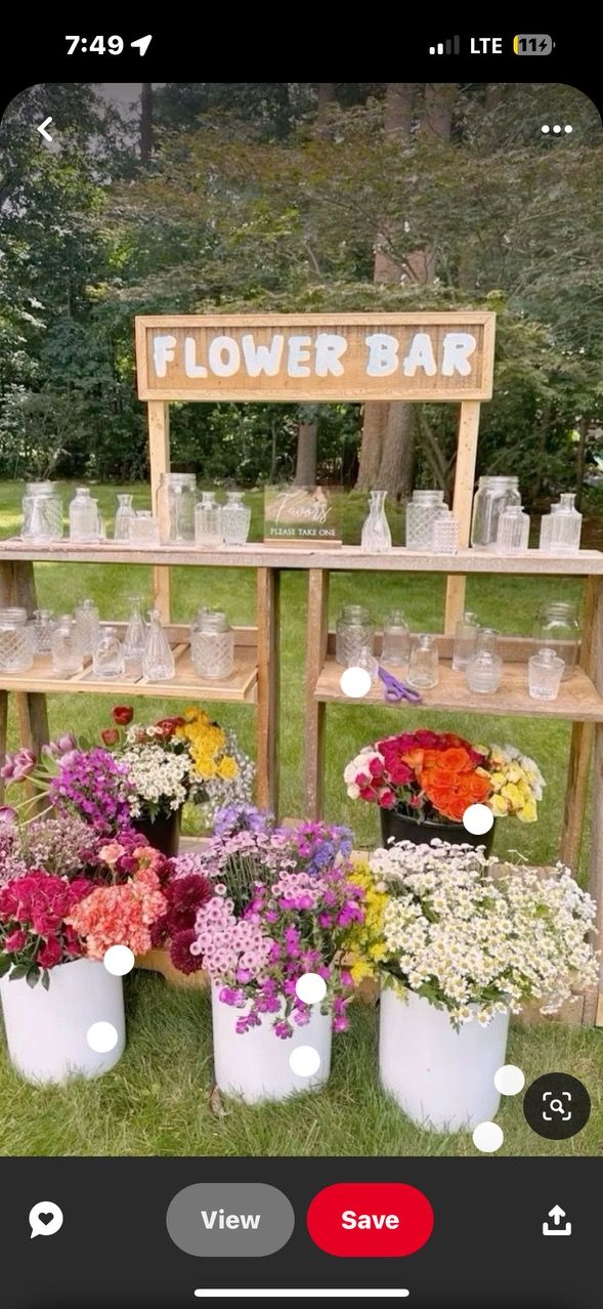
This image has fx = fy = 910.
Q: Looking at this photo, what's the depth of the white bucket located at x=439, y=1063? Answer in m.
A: I'd say 1.952 metres.
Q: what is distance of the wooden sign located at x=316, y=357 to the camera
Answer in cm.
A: I'd estimate 232.5 centimetres.
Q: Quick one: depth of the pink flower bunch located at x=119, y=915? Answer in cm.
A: The pink flower bunch located at x=119, y=915 sits about 199.3 centimetres away.
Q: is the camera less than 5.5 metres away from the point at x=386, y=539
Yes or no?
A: yes
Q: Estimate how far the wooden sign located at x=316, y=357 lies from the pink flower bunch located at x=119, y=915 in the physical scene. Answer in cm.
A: Roughly 143.7 centimetres in a straight line.
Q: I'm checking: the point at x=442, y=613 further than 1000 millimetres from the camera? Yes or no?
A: yes
